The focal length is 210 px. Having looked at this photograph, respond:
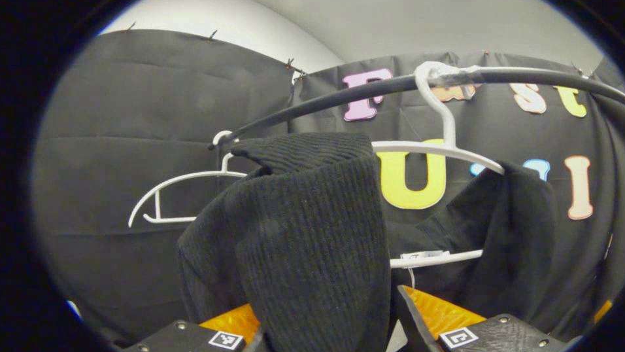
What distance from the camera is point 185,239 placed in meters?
0.12

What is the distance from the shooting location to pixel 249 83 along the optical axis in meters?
1.22

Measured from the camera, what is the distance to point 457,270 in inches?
6.42

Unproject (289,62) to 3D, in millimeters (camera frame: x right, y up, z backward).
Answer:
(-222, 1084, -1521)

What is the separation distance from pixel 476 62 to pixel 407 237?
48.66 inches

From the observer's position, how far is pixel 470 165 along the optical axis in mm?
705

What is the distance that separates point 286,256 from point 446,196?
2.852ft

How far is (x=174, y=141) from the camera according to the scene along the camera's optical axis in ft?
2.73

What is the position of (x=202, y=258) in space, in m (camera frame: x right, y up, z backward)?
(-0.077, -0.060, -0.117)

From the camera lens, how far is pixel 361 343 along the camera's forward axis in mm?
78

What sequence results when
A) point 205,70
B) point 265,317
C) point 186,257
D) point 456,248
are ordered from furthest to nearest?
point 205,70
point 456,248
point 186,257
point 265,317

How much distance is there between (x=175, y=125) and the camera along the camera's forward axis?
843 millimetres

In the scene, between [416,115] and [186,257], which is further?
[416,115]

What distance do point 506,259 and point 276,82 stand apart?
1.61 m

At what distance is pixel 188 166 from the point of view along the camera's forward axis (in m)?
0.88

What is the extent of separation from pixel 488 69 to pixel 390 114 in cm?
94.5

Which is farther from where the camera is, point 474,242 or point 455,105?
point 455,105

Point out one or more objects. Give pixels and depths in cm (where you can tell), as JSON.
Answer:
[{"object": "black knit garment", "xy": [314, 256], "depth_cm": 8.5}, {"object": "white hanger", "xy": [445, 146]}]
